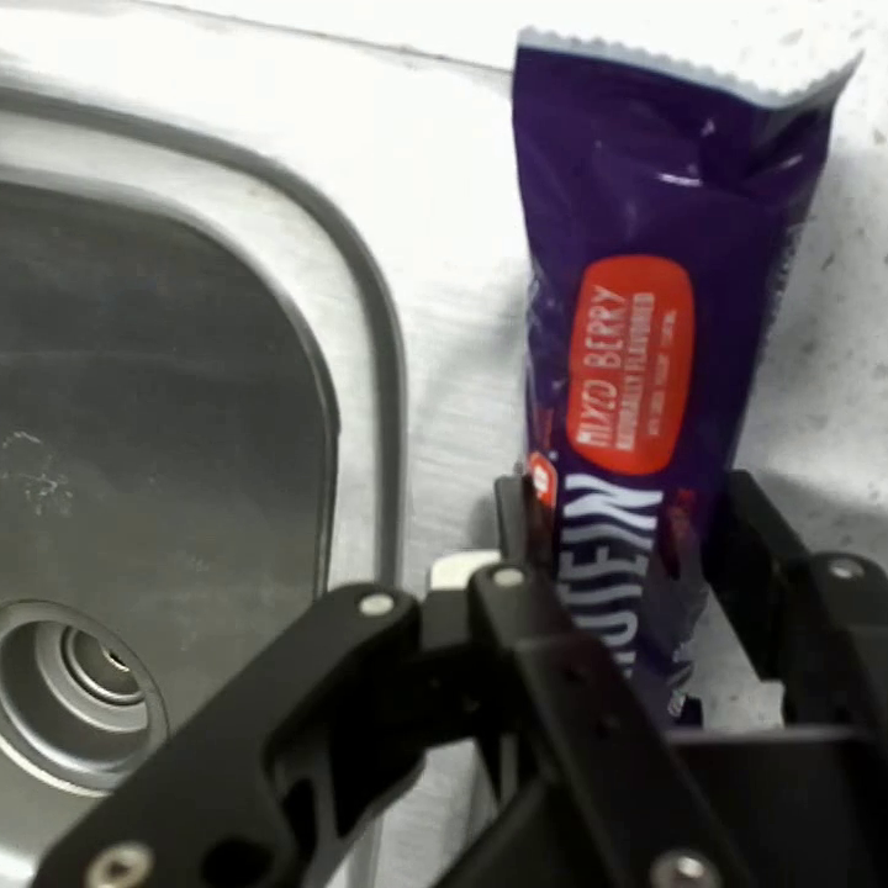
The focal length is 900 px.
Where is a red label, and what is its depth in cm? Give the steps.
Position in the image: (630, 355)
Edges: (570, 358), (689, 370)
Size in pixels = sqrt((689 - 570)^2 + (370 - 358)^2) = 120 px
Actual size: about 1.8 cm
Distance from the camera = focal length * actual size / size in pixels = 900 * 1.8 / 120 = 13.5 cm
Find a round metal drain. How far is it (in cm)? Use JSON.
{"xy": [65, 698], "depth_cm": 47.4}
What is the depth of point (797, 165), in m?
0.123
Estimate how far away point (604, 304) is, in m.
0.134
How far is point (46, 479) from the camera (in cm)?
39.0
